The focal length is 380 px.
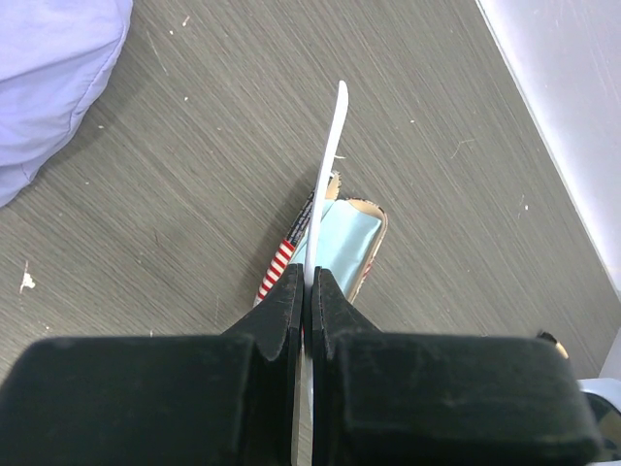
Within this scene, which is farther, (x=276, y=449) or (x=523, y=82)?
(x=523, y=82)

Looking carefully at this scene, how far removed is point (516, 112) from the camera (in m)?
0.568

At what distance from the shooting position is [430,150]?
477mm

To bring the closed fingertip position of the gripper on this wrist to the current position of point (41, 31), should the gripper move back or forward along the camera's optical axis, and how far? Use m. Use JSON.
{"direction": "forward", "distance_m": 0.070}

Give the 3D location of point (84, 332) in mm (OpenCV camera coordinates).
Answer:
(-175, 76, 293)

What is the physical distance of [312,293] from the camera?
118 mm

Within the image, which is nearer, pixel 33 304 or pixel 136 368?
pixel 136 368

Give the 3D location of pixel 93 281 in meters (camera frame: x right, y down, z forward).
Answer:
(-0.170, 0.037, 0.295)

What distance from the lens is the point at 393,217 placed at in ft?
1.470

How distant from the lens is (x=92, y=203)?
0.294 metres

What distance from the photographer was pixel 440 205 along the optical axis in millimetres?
488

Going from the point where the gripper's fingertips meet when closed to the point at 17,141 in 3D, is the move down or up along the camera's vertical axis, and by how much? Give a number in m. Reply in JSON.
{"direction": "up", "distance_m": 0.077}

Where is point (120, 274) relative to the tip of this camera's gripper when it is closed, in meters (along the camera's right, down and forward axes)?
(-0.151, 0.015, 0.155)

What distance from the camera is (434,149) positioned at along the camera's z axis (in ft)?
1.578

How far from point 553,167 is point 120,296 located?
2.158ft

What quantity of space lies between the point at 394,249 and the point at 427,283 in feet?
0.235

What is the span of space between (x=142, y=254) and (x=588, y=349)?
2.559ft

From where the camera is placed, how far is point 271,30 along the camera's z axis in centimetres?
36.6

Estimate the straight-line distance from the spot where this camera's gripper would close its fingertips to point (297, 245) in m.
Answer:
0.176

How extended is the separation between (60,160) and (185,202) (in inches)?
3.79

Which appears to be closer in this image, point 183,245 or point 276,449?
point 276,449

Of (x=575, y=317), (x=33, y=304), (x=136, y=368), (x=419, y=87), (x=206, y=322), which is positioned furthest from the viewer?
(x=575, y=317)

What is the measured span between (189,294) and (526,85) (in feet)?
1.876

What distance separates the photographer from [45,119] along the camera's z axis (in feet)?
0.796

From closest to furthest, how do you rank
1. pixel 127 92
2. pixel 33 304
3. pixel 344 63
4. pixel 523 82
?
1. pixel 33 304
2. pixel 127 92
3. pixel 344 63
4. pixel 523 82

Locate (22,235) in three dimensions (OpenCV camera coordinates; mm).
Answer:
(-208, 1, 272)

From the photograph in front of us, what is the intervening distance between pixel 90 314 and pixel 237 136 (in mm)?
193
